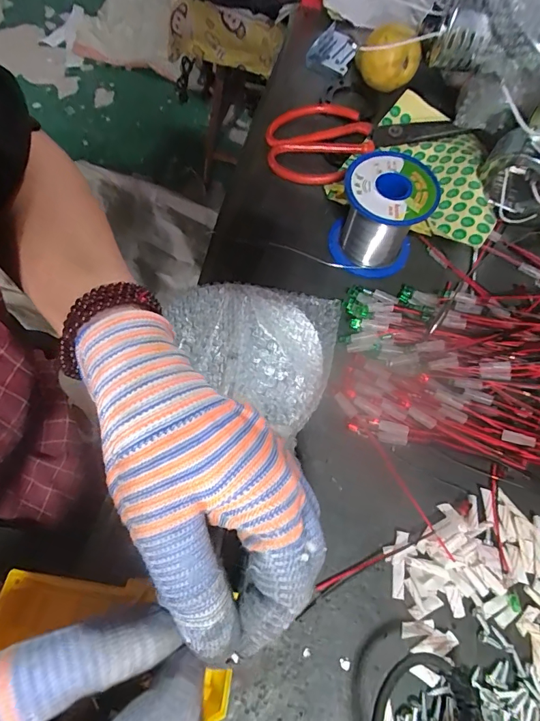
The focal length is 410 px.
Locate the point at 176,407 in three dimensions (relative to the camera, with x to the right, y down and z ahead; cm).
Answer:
(-3.5, 1.8, 15.5)

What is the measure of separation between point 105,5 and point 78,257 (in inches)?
89.44

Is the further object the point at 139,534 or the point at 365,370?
the point at 365,370

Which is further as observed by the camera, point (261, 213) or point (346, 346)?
point (261, 213)

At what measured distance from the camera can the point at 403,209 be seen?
10.81 inches

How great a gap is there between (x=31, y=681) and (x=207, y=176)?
1469 mm

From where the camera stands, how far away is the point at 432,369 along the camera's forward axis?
0.284 m

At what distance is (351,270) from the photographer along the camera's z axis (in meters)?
0.324

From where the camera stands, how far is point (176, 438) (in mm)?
148

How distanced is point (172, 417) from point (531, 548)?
0.775ft

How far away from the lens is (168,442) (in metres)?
0.147

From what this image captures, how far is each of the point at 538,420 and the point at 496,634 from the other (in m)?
0.134

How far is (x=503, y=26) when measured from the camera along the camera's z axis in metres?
0.313

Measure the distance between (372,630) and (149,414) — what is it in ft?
0.604

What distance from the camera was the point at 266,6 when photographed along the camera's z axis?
2.886 ft

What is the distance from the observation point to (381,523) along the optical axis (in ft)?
0.822

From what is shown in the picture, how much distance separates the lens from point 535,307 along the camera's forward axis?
1.022ft

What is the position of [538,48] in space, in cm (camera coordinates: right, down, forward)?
(20.3, -23.6, 31.0)

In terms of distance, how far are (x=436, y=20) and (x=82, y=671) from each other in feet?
1.591

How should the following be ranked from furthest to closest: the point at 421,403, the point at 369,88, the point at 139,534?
1. the point at 369,88
2. the point at 421,403
3. the point at 139,534

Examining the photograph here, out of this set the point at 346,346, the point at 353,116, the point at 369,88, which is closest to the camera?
the point at 346,346

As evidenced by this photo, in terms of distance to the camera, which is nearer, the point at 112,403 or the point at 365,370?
the point at 112,403

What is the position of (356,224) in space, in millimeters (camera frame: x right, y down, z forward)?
(64, -100, 301)
